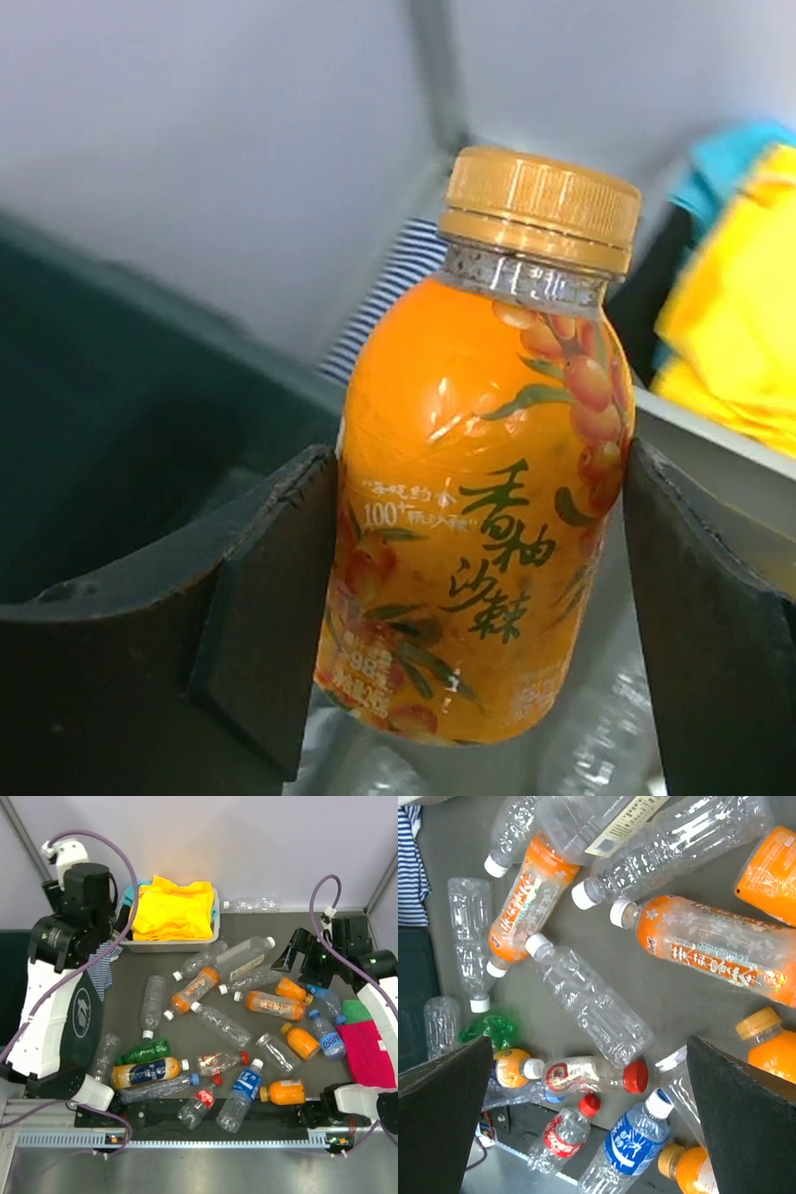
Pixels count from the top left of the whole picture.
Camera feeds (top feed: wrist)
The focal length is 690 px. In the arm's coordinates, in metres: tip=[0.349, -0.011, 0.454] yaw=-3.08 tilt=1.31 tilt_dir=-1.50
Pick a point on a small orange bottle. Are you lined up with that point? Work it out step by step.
Small orange bottle: at (477, 443)
Going straight down, the gripper lands at: (480, 461)
Error right in the picture ≈ 0.001 m
Error up in the picture ≈ -0.007 m, ignoring height (the point only appears above the landing spot because of the viewpoint)
Picture right, in the arm's axes = (cos(yaw), sin(yaw)) = (cos(-3.08), sin(-3.08)) = (-0.998, -0.062)
Picture up, in the arm's axes = (-sin(yaw), cos(yaw)) = (0.062, -0.998)
Move = error right × picture right + error up × picture up = 0.001 × (-0.998, -0.062) + (-0.007) × (0.062, -0.998) = (-0.001, 0.007) m
Goal = tip + move = (0.349, -0.011) + (-0.001, 0.007) = (0.348, -0.004) m
Length of the move = √((-0.001)² + 0.007²) = 0.007 m
Lined up (within 0.02 m)? 0.007 < 0.02, so yes
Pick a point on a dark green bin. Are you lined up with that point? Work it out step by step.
Dark green bin: at (43, 425)
Going straight down, the gripper lands at: (480, 461)
Error right in the picture ≈ -0.283 m
Error up in the picture ≈ 0.105 m
Picture right, in the arm's axes = (cos(yaw), sin(yaw)) = (cos(-3.08), sin(-3.08)) = (-0.998, -0.062)
Picture up, in the arm's axes = (-sin(yaw), cos(yaw)) = (0.062, -0.998)
Move = error right × picture right + error up × picture up = -0.283 × (-0.998, -0.062) + 0.105 × (0.062, -0.998) = (0.289, -0.087) m
Goal = tip + move = (0.349, -0.011) + (0.289, -0.087) = (0.638, -0.098) m
Length of the move = √(0.289² + (-0.087)²) = 0.302 m
Lined up (within 0.02 m)? 0.302 ≥ 0.02, so no
